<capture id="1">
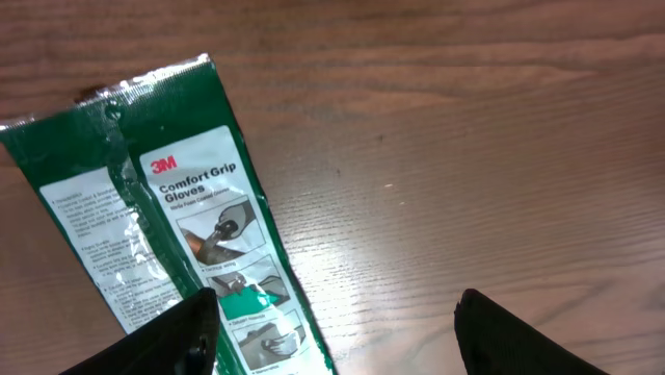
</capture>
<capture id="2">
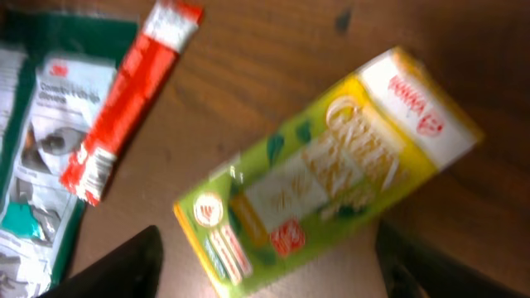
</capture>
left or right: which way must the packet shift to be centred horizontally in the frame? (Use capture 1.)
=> right
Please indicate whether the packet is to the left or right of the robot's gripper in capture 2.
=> right
